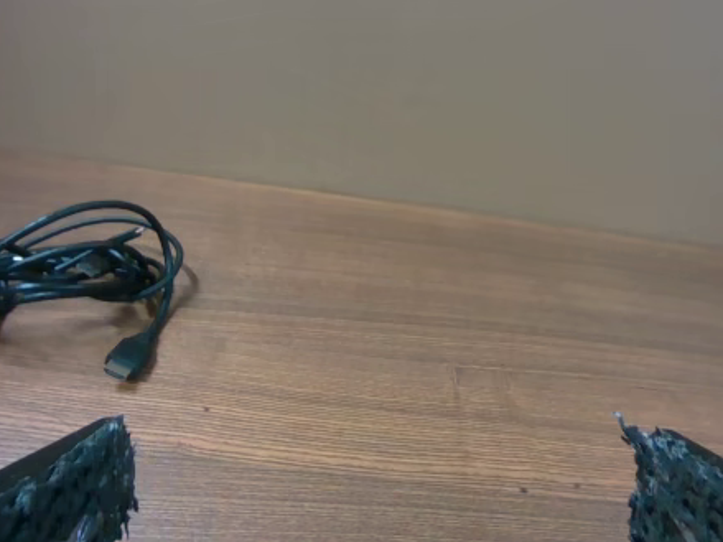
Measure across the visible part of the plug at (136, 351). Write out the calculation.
Actual size ≈ 3.7 cm
Opposite edges: (112, 375), (152, 336)
Size in the image = √((152 - 112)² + (375 - 336)²) = 56 px
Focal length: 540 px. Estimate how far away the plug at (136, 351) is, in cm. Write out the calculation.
Distance = focal length × actual size / size in the image = 540 × 3.7 / 56 = 35.7 cm
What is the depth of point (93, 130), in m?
0.585
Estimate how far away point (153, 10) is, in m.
0.528
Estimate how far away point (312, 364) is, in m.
0.365
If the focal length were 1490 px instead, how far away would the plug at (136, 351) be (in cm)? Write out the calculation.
Distance = focal length × actual size / size in the image = 1490 × 3.7 / 56 = 98.4 cm
